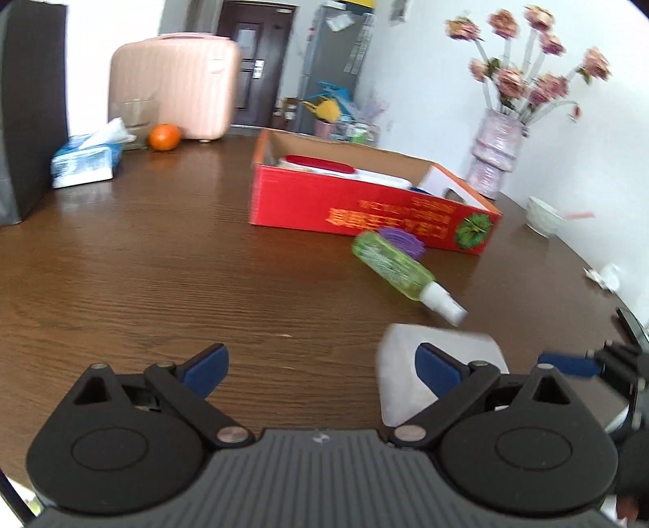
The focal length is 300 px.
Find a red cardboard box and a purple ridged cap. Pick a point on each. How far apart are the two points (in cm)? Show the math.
Red cardboard box: at (289, 198), depth ≈ 31.7 cm
Purple ridged cap: at (402, 237), depth ≈ 33.8 cm
Gap in the image plane ≈ 13.2 cm
Depth gap = 33.8 − 31.7 = 2.1 cm
Total distance = √(gap in the image plane² + depth gap²) = √(13.2² + 2.1²) = 13.4 cm
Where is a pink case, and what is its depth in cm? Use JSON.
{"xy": [190, 72], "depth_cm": 47.8}
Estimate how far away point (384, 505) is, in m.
0.039
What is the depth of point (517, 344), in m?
0.258
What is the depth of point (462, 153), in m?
1.179
